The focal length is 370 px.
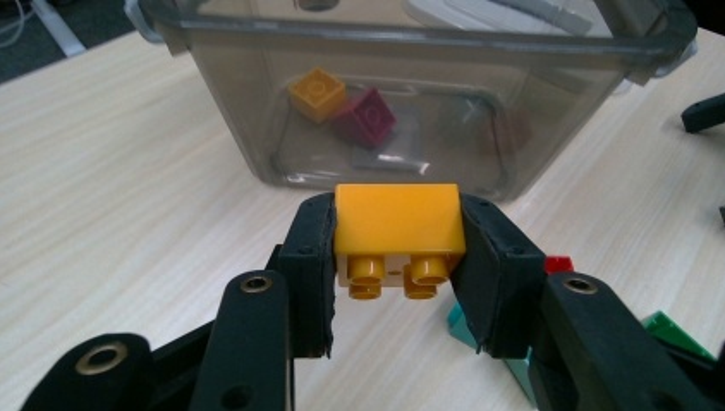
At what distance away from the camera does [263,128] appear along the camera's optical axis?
207 millimetres

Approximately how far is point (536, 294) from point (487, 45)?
0.105 meters

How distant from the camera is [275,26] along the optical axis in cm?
14.7

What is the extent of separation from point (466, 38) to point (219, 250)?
0.183 m

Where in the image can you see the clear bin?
(411,95)

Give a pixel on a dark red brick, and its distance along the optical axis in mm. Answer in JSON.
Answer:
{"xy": [368, 116], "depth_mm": 193}

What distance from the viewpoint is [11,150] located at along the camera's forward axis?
281 millimetres

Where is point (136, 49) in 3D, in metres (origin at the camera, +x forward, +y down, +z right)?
(0.359, -0.152, -0.219)

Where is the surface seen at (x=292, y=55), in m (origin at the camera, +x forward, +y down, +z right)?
(0.161, -0.065, -0.030)

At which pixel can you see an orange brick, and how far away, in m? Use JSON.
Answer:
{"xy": [397, 233], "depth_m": 0.092}

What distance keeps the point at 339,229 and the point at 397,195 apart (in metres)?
0.018

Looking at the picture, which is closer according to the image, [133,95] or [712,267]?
[712,267]

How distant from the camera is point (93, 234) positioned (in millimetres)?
239

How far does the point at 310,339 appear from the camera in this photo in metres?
0.076

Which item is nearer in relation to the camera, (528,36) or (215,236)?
(528,36)

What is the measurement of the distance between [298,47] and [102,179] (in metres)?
0.203

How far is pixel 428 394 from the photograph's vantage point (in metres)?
0.188

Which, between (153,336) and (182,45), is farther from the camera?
(153,336)

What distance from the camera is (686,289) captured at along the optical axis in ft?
0.732

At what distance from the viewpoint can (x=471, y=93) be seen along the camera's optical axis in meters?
0.174
